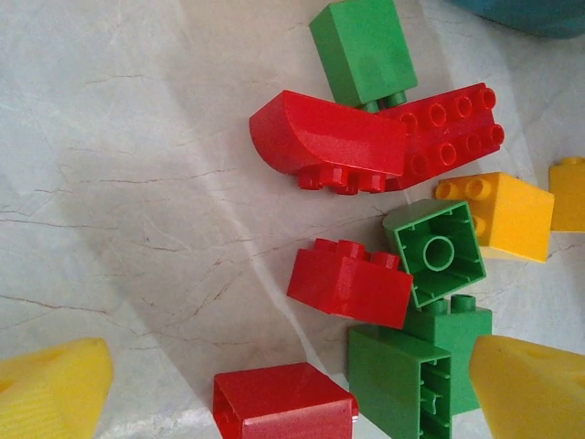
1. Considering only the yellow brick located at <568, 176> and the green brick located at <358, 37>, is the yellow brick located at <568, 176> in the foreground or the background?
the background
2. If this camera image were flipped horizontally twice, which side of the yellow brick located at <568, 176> would the green brick located at <358, 37> be on: left or right?
left
3. Suppose the yellow brick located at <568, 176> was accidentally set down in the green brick located at <358, 37>'s spot. To return it, should it go left or right in this view?
right
